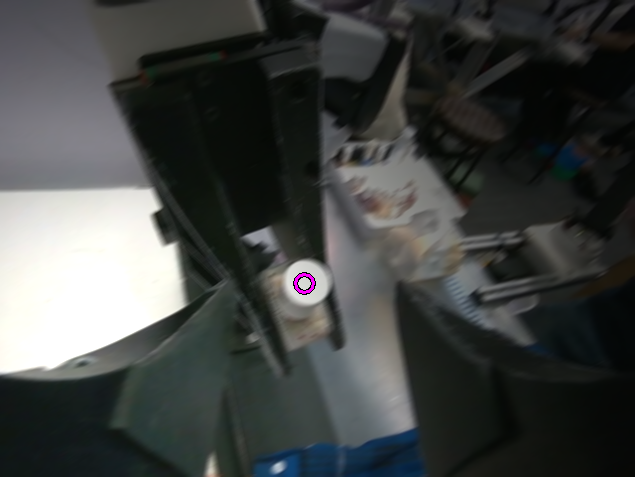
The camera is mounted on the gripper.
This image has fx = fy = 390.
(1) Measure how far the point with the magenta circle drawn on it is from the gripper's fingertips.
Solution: 1.5 cm
